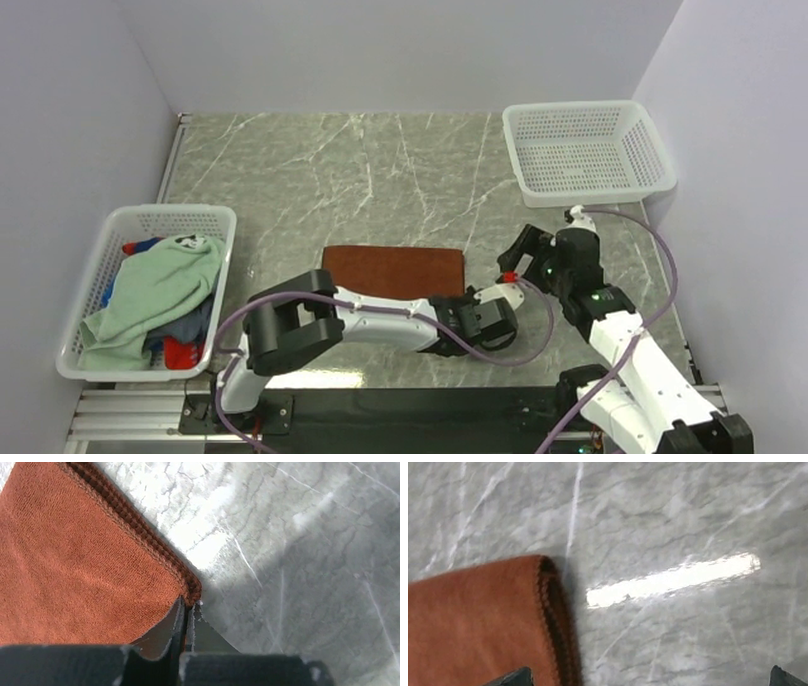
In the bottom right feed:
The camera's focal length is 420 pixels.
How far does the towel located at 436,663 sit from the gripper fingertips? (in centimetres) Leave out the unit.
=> 23.5
